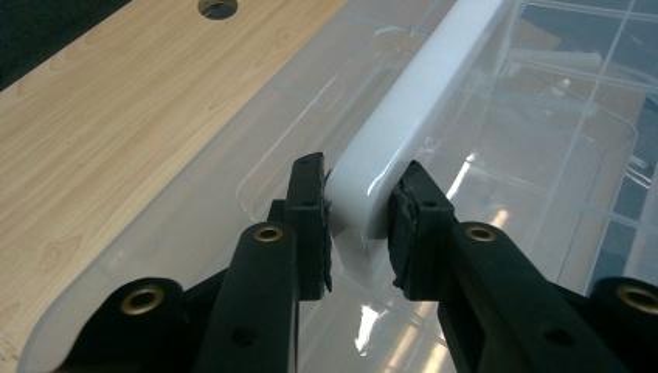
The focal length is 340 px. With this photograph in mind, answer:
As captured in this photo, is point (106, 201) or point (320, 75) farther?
point (320, 75)

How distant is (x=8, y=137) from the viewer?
331mm

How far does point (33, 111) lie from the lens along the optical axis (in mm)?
345

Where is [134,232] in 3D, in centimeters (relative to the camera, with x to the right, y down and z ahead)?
(-17.9, 4.2, 30.8)

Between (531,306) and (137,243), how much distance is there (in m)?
0.33

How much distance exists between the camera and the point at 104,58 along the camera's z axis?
0.38m

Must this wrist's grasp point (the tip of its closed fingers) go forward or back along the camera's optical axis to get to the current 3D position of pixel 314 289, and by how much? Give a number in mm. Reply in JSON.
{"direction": "back", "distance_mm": 28}

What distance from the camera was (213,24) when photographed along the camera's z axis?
41.3 cm

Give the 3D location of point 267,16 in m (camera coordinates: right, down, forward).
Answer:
(-0.078, -0.216, 0.426)

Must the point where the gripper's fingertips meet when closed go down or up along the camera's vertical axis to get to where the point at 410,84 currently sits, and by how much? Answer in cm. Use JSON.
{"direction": "up", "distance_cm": 4.1}

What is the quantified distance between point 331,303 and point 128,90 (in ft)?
1.02

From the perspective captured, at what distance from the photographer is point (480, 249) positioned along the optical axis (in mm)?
69

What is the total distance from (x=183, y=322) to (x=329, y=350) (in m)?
0.26

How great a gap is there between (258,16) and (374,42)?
0.496 ft

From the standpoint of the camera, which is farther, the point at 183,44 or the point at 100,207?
the point at 183,44

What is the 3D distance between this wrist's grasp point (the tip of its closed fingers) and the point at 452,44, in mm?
69

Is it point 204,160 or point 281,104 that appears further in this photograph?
point 281,104

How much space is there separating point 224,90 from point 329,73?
0.12 meters

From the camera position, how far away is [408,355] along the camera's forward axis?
0.29 meters

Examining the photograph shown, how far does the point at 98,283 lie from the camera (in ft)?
0.95

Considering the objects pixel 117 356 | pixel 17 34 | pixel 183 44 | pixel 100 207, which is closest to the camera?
pixel 117 356

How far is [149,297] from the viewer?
0.06m

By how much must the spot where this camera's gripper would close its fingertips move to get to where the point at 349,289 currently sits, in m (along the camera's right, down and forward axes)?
(0.010, 0.086, 0.193)

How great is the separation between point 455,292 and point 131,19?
480 mm

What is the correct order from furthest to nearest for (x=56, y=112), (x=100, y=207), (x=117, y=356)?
(x=56, y=112) > (x=100, y=207) > (x=117, y=356)

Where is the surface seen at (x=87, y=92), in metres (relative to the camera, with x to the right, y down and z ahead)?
(-0.260, -0.101, 0.359)

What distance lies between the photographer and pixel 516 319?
52mm
